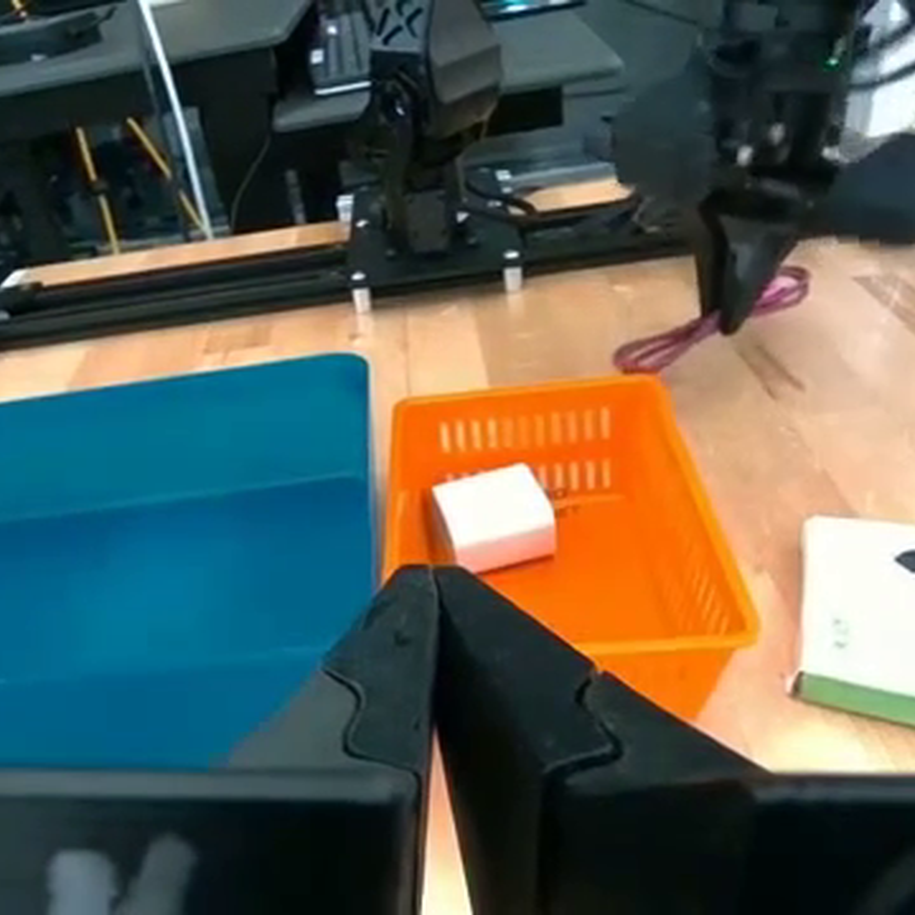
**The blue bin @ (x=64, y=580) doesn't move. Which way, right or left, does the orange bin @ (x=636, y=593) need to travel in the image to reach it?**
left

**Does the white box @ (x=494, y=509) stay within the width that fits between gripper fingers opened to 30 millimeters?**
no

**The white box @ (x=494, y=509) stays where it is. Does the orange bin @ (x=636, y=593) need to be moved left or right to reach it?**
left

